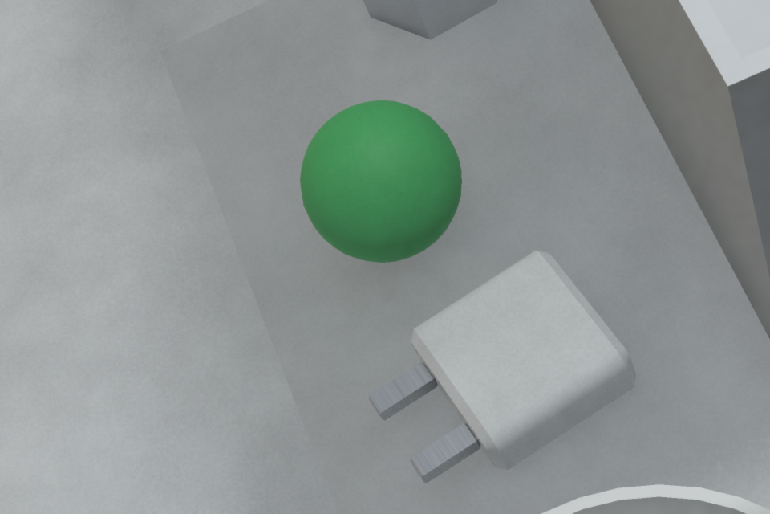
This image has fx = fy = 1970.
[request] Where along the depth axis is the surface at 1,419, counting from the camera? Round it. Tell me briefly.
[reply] Its depth is about 54 cm.
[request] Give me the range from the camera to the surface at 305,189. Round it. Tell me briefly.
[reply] 51 cm, roughly.
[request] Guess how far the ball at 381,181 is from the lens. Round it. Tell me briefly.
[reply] Estimated at 50 cm.
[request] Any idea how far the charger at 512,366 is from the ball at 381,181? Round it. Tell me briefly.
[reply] Best guess: 6 cm.
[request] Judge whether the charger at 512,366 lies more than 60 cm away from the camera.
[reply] No
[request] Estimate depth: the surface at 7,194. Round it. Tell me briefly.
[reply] About 59 cm from the camera.
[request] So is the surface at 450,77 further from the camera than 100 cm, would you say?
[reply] No
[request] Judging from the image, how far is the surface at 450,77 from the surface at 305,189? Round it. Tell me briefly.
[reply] About 7 cm.
